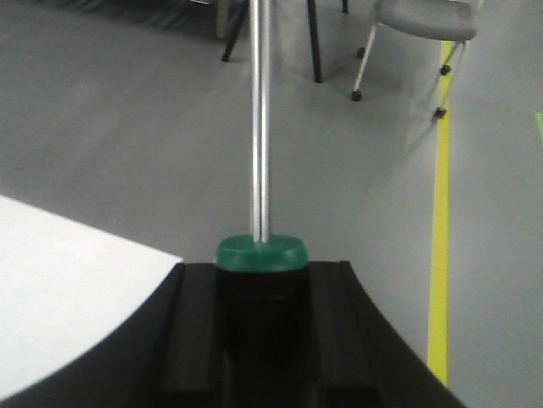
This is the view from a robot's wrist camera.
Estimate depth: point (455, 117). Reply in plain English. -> Roughly 2.20 m from the viewpoint.
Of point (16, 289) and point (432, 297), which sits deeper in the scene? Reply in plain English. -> That would be point (432, 297).
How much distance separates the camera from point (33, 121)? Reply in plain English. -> Its depth is about 1.88 m.
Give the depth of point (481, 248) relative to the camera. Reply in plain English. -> 1.59 m, roughly.
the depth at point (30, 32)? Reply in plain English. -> It's about 2.41 m away.
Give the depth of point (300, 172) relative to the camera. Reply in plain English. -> Estimated at 1.80 m.
